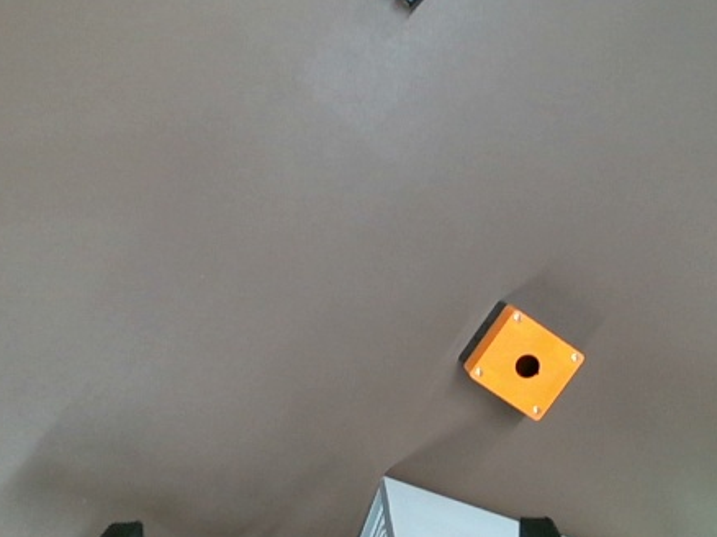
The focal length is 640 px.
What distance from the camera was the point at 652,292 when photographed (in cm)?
60.6

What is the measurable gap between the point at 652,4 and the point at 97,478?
2.277 feet

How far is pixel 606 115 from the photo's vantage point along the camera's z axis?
1.932 feet

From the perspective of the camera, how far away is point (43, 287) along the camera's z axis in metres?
0.60

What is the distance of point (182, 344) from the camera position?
609 mm

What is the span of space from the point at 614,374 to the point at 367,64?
0.38m

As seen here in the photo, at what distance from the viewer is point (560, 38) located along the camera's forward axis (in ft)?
1.91

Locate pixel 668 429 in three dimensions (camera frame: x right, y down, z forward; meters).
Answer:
(0.313, 0.163, 0.621)

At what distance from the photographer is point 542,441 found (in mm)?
621

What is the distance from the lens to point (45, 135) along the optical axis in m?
0.59

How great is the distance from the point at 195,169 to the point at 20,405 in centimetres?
28.7

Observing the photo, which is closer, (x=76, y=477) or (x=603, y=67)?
(x=603, y=67)

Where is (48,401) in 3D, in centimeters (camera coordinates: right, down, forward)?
(-30.1, 13.0, 61.4)

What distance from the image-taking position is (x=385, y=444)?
0.62m

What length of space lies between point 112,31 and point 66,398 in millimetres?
345

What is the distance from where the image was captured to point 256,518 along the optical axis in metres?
0.63

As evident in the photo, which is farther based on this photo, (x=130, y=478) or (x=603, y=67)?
(x=130, y=478)

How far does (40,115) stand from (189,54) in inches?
5.79

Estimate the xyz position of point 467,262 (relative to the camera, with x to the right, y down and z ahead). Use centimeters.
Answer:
(10.4, -0.5, 60.2)

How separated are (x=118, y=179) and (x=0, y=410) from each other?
0.26 m
